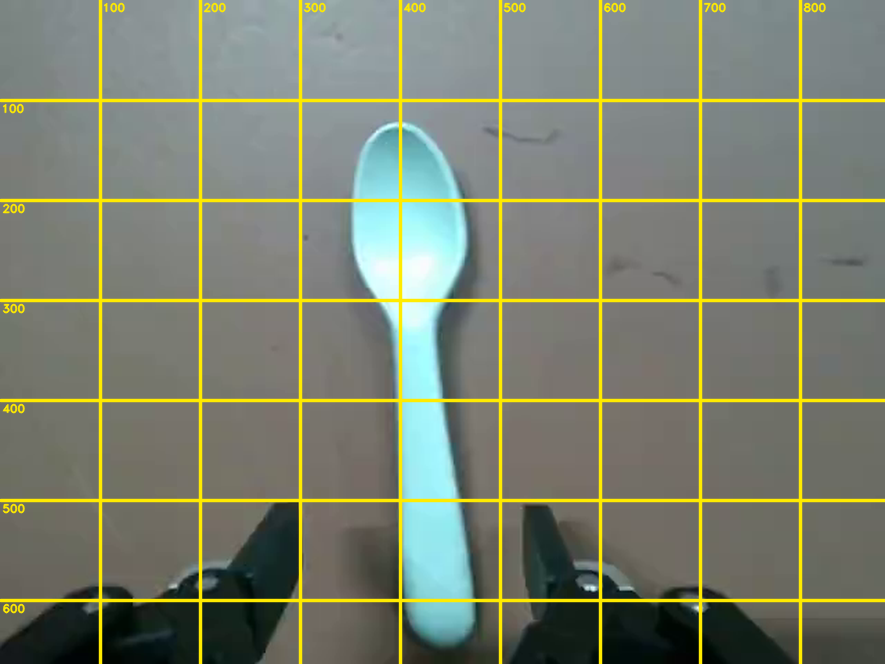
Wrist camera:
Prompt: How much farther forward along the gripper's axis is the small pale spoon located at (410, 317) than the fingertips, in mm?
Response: approx. 6 mm

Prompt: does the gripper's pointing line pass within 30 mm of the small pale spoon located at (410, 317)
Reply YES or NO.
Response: NO

